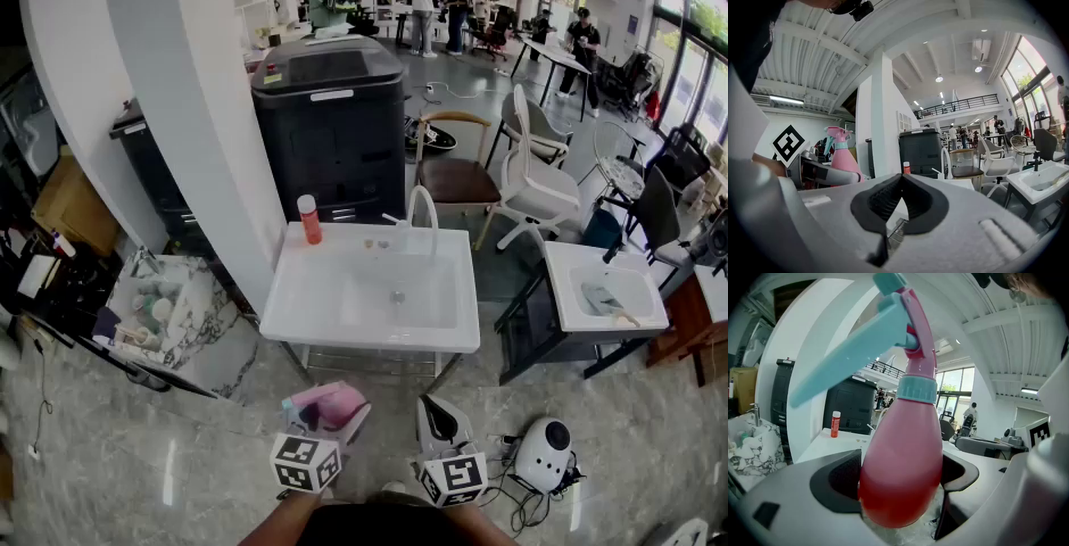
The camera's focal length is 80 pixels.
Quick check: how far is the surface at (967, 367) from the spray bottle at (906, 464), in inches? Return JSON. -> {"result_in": 263.1}
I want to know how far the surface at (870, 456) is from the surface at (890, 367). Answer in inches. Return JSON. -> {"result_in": 284.5}
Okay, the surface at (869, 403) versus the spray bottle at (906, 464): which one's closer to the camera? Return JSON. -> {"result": "spray bottle at (906, 464)"}
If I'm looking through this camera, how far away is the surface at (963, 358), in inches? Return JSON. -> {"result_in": 152.1}
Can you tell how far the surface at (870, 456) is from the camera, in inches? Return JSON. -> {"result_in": 2.8}
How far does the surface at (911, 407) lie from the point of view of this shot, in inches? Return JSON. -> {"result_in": 2.8}
